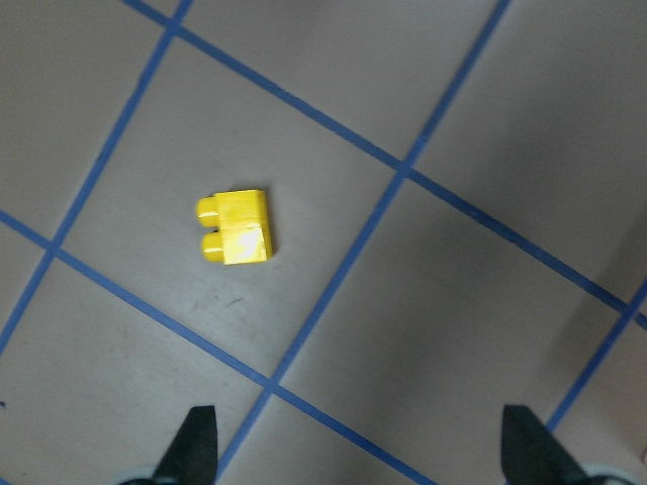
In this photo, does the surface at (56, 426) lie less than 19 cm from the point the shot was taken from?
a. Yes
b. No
b
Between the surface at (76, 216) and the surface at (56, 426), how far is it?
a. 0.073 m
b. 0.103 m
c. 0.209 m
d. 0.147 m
c
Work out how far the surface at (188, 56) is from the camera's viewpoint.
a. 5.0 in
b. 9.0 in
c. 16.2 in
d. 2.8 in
c
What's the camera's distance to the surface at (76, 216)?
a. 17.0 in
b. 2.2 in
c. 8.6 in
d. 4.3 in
a
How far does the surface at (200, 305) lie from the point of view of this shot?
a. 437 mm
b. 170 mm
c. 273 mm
a
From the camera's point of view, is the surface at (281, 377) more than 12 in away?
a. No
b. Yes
b
